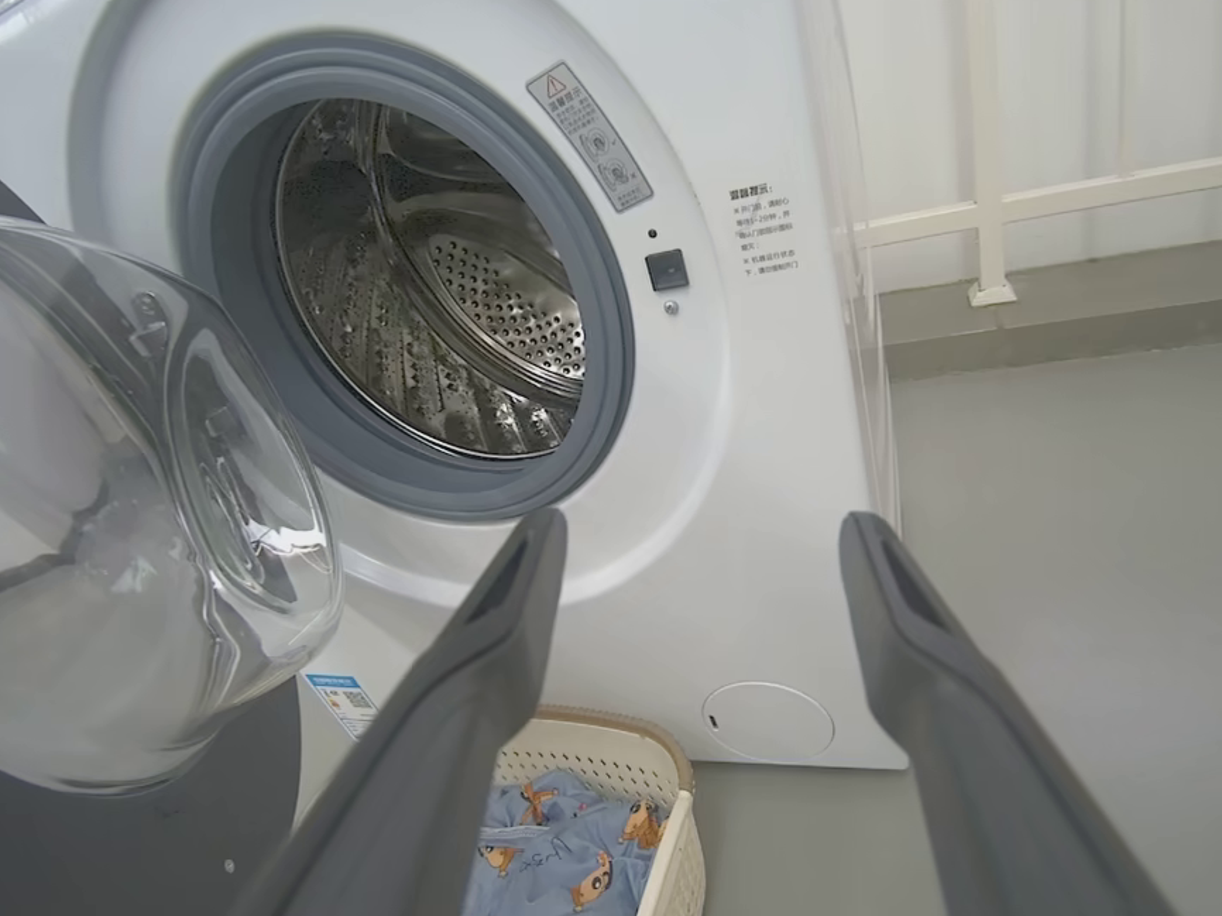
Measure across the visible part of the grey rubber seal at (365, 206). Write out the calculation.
True size ≈ 32.4 cm
Edges: (257, 52), (566, 494)
Size in pixels = √((566 − 257)² + (494 − 52)²) = 539 px
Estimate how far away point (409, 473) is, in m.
0.538
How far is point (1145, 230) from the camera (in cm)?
107.6
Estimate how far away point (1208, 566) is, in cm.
66.1
